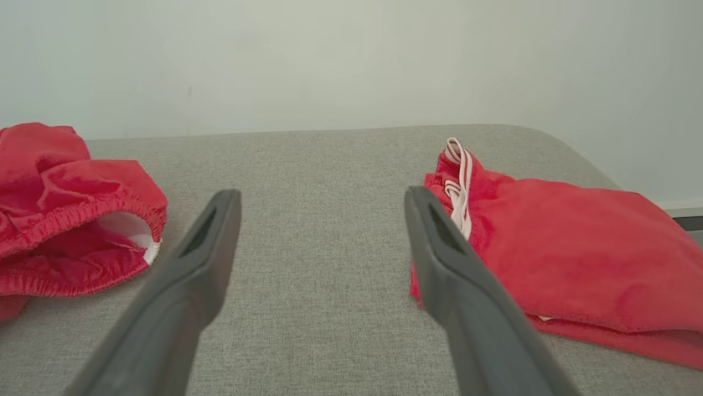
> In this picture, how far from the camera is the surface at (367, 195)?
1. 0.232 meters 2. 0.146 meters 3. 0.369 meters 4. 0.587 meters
3.
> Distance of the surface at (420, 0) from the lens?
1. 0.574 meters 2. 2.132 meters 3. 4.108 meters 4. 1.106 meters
1.
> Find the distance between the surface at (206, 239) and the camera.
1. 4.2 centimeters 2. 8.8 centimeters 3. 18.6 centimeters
2.
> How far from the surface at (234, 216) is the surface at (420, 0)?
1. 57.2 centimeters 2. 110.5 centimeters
1.
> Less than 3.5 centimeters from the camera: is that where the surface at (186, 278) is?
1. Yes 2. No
2.
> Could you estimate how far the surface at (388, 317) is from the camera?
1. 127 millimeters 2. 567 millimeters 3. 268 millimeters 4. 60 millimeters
3.
